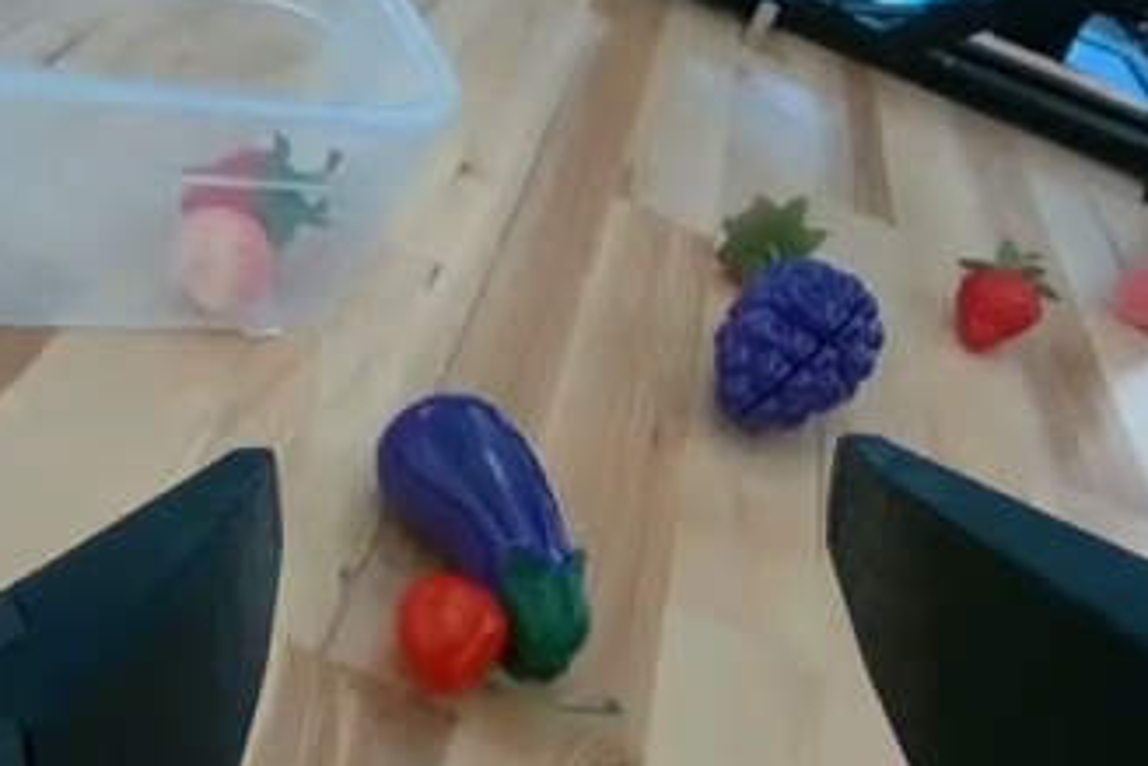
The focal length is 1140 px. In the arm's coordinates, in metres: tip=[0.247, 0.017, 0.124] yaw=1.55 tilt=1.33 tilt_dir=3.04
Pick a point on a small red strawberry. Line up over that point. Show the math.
Small red strawberry: at (999, 295)
Going straight down, the gripper lands: below the picture
Gap right in the picture ≈ 0.258 m
Gap up in the picture ≈ 0.296 m
Picture right, in the arm's axes = (cos(yaw), sin(yaw)) = (cos(1.55), sin(1.55)) = (0.021, 1.000)
Picture up, in the arm's axes = (-sin(yaw), cos(yaw)) = (-1.000, 0.021)
Move = gap right * picture right + gap up * picture up = 0.258 * (0.021, 1.000) + 0.296 * (-1.000, 0.021) = (-0.291, 0.264) m
Target = tip + move = (0.247, 0.017) + (-0.291, 0.264) = (-0.044, 0.281) m
Length of the move = sqrt((-0.291)^2 + 0.264^2) = 0.393 m
Lined up before moving (within 0.02 m)? 0.393 >= 0.02, so no
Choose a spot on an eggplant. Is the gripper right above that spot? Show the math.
Eggplant: at (470, 498)
Going straight down, the gripper lands: below the picture
Gap right in the picture ≈ 0.034 m
Gap up in the picture ≈ 0.117 m
Picture right, in the arm's axes = (cos(yaw), sin(yaw)) = (cos(1.55), sin(1.55)) = (0.021, 1.000)
Picture up, in the arm's axes = (-sin(yaw), cos(yaw)) = (-1.000, 0.021)
Move = gap right * picture right + gap up * picture up = 0.034 * (0.021, 1.000) + 0.117 * (-1.000, 0.021) = (-0.116, 0.036) m
Target = tip + move = (0.247, 0.017) + (-0.116, 0.036) = (0.131, 0.053) m
Length of the move = sqrt((-0.116)^2 + 0.036^2) = 0.121 m
Lined up (within 0.02 m)? 0.121 >= 0.02, so no
